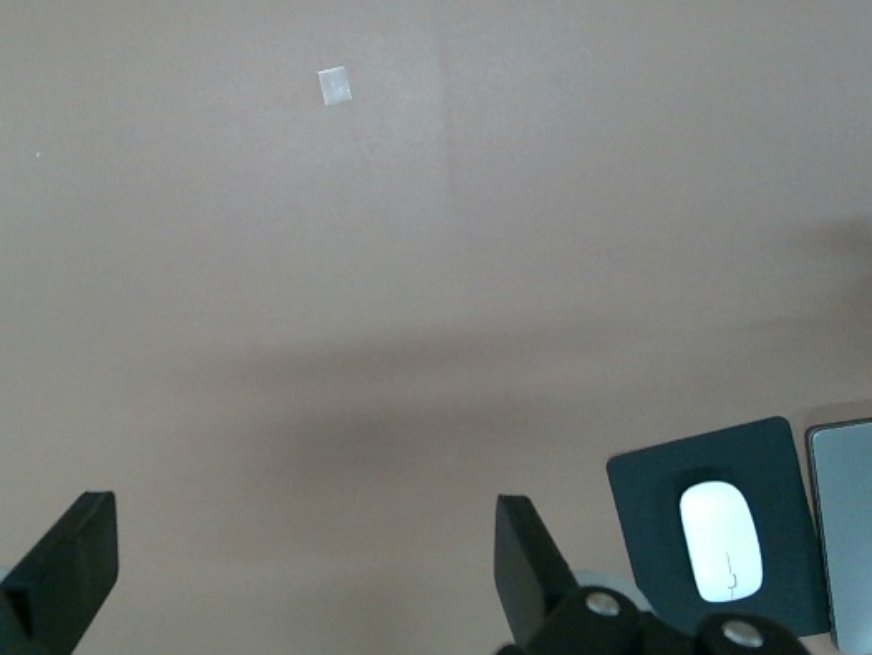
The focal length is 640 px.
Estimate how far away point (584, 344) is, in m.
0.564
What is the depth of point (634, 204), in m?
0.550
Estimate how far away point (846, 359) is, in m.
0.548
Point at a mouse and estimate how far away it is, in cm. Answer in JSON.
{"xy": [713, 508], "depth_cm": 55.7}
